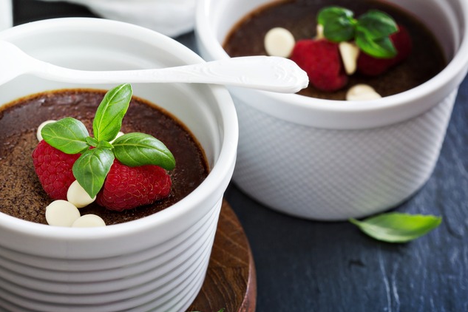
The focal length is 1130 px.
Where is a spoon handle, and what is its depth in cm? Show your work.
Pixel: (199, 74)
Edge pixels: (35, 74), (305, 74)
Apparent size = 305 - 35 = 270 px
True size ≈ 8.0 cm
Distance = focal length × true size / apparent size = 1130 × 8.0 / 270 = 33.5 cm
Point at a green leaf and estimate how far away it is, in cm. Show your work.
Pixel: (398, 226)
Edge pixels: (350, 222), (439, 224)
Apparent size = √((439 - 350)² + (224 - 222)²) = 89 px
True size ≈ 3.2 cm
Distance = focal length × true size / apparent size = 1130 × 3.2 / 89 = 40.6 cm
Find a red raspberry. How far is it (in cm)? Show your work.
Pixel: (133, 186)
Edge pixels: (97, 194), (171, 179)
Apparent size = √((171 - 97)² + (194 - 179)²) = 76 px
True size ≈ 2.1 cm
Distance = focal length × true size / apparent size = 1130 × 2.1 / 76 = 31.2 cm
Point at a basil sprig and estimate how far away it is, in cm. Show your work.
Pixel: (105, 143)
Edge pixels: (41, 135), (170, 151)
Apparent size = √((170 - 41)² + (151 - 135)²) = 130 px
True size ≈ 3.6 cm
Distance = focal length × true size / apparent size = 1130 × 3.6 / 130 = 31.3 cm
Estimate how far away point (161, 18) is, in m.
0.473
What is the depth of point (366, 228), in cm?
40.6
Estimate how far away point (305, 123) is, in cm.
37.5
